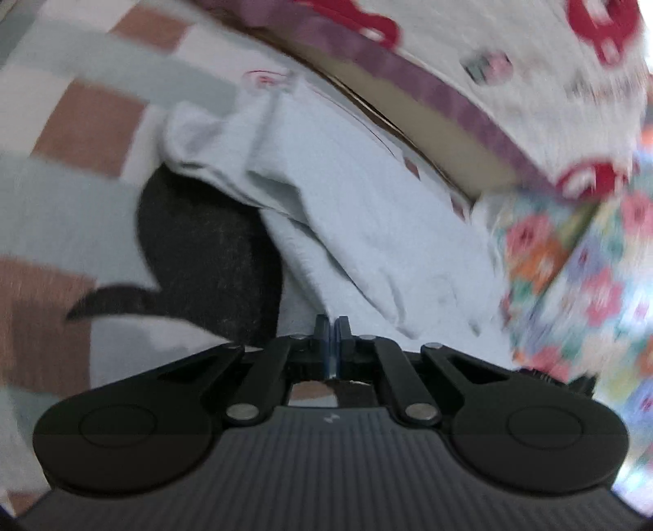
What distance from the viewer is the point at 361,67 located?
1.151 ft

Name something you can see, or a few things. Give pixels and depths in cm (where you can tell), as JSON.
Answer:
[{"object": "pale blue garment", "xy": [367, 229]}, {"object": "dark cloth", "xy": [204, 245]}, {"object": "floral fabric", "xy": [571, 286], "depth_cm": 69.2}]

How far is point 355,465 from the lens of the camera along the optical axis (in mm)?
50

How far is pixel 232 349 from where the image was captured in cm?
9.1

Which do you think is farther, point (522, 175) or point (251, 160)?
point (522, 175)

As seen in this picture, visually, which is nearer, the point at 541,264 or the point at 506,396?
the point at 506,396

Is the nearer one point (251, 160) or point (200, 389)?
point (200, 389)

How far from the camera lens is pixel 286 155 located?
202 mm

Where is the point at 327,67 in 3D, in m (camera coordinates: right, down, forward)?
(-0.005, -0.271, 0.352)

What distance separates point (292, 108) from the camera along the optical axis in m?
0.22

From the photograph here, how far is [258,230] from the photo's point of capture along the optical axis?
216 millimetres

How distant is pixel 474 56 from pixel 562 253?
61.7 cm

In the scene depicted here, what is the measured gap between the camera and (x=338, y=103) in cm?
36.4

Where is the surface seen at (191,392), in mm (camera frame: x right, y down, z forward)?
(-35, 31, 66)

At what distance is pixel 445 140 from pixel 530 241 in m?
0.42

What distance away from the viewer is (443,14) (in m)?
0.27

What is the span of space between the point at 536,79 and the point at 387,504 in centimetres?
53.1
